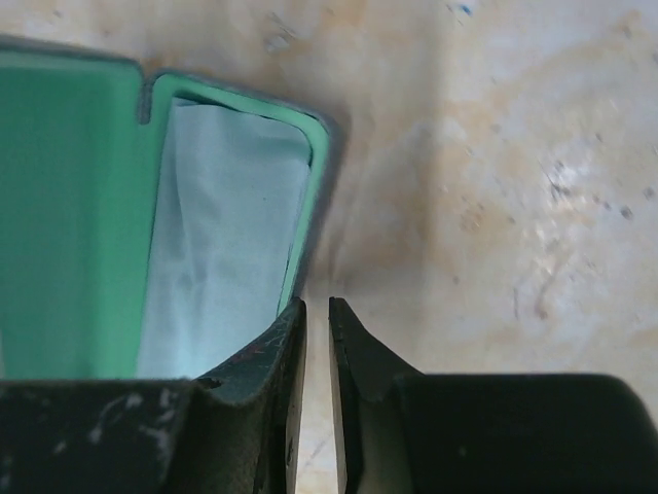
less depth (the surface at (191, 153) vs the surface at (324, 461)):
the surface at (191, 153)
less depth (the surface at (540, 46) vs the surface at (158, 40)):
the surface at (540, 46)
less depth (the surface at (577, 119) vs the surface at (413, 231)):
the surface at (577, 119)
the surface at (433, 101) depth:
125 mm
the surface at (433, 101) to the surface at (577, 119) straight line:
42 mm
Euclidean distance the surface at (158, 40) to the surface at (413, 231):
114 mm
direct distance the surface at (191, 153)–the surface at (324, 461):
148 mm
